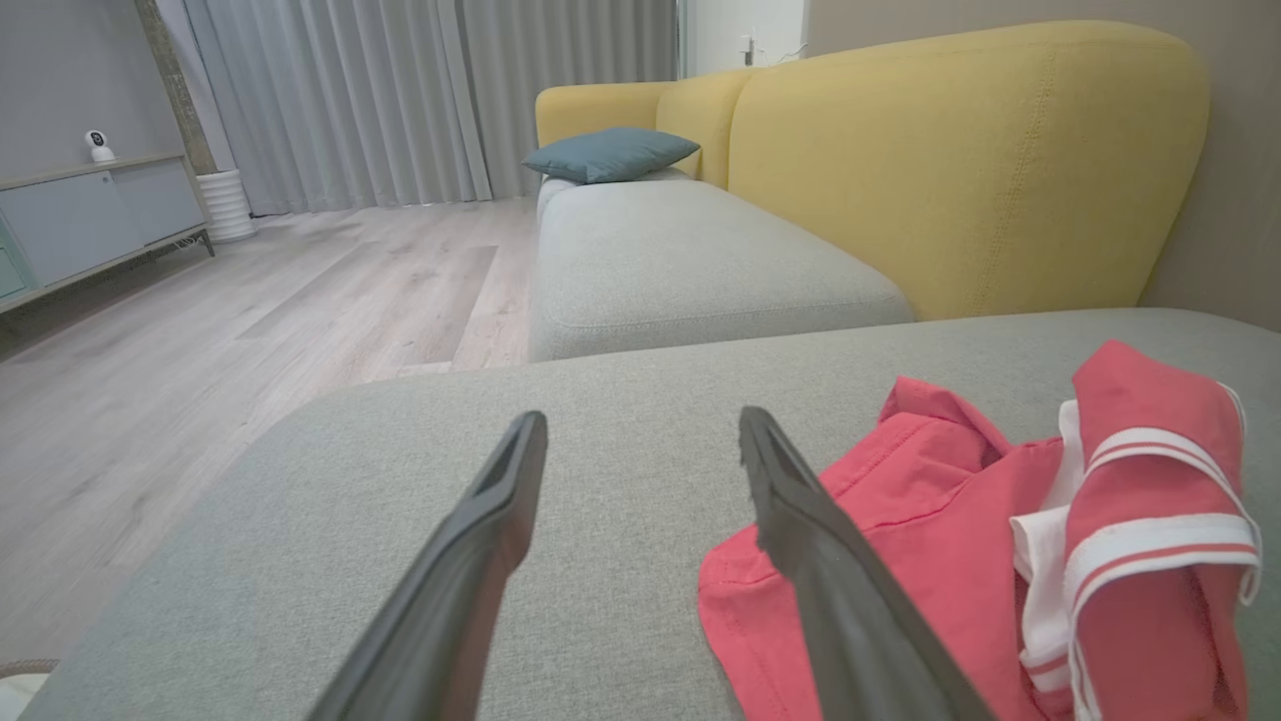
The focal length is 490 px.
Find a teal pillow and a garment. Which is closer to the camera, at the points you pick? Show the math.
Teal pillow: at (606, 156), depth ~ 162.4 cm
Garment: at (1074, 564), depth ~ 18.1 cm
Depths: 18.1 < 162.4
Closer: garment
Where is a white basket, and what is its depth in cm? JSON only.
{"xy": [220, 183], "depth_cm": 257.8}
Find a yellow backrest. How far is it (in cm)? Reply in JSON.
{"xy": [976, 153], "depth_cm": 62.6}
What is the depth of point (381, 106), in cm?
319.3
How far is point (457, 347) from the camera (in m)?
1.386
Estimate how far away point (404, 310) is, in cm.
165.8
